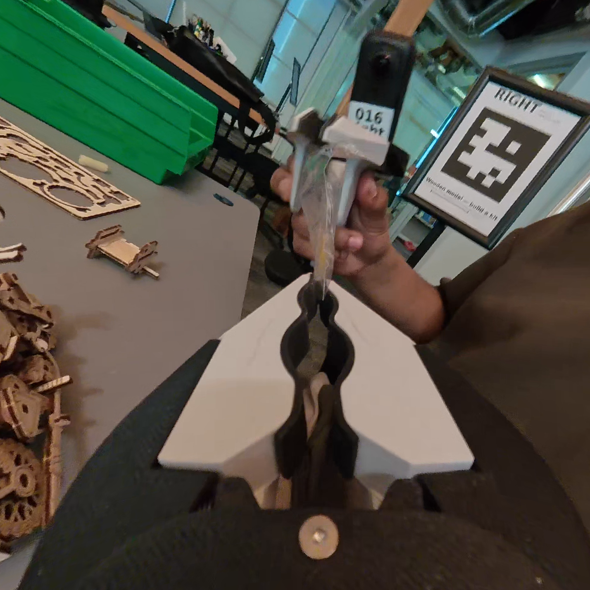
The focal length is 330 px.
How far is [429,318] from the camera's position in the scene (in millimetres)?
411

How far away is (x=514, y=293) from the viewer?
0.289 m

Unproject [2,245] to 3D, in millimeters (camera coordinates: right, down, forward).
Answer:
(-185, -30, 234)

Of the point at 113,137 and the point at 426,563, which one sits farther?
the point at 113,137

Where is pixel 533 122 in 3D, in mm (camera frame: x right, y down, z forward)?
(485, -344, 643)

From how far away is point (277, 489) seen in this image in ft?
0.554

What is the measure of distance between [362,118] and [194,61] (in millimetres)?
1510

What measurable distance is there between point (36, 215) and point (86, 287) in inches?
3.36

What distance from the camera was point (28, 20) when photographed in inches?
14.63

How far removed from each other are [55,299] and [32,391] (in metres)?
0.095

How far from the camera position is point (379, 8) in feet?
13.613

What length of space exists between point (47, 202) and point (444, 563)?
1.165ft

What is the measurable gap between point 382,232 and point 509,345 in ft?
0.464

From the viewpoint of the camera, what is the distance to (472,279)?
402 mm

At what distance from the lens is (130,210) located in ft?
1.197

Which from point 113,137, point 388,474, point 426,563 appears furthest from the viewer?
point 113,137

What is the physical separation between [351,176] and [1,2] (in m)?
0.408

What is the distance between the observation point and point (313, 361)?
1.258 meters

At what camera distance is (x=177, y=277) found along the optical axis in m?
0.311

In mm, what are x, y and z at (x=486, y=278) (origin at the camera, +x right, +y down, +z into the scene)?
(230, -18, 376)

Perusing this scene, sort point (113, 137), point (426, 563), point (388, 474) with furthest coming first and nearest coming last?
1. point (113, 137)
2. point (388, 474)
3. point (426, 563)

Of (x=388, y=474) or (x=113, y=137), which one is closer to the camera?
(x=388, y=474)
